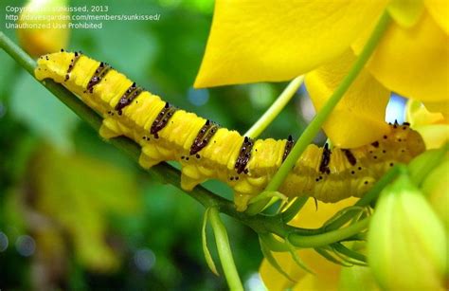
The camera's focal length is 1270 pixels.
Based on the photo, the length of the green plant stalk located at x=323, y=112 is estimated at 2.5 centimetres.
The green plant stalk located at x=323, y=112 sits 13.3 centimetres from the camera.
